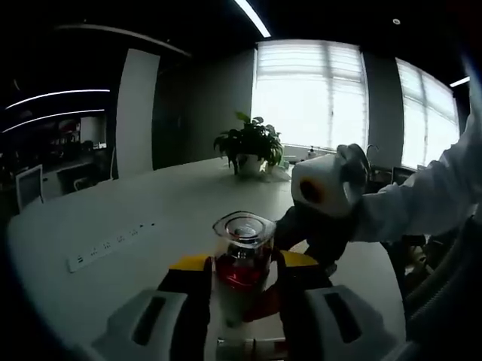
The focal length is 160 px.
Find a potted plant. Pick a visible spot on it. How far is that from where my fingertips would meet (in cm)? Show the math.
Where the fingertips would meet: at (241, 241), depth: about 12.4 cm
Potted plant: at (253, 144), depth: about 81.2 cm
Forward = object depth - fingertip depth = 81.2 - 12.4 = 68.8 cm
Right of the fingertips: about 4.9 cm
Down from the fingertips: about -23.6 cm
Distance = sqrt(forward^2 + right^2 + down^2) = sqrt(68.8^2 + 4.9^2 + (-23.6)^2) = 72.9 cm
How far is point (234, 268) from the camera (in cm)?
9.7
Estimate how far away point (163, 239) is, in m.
0.309
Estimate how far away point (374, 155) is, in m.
1.627
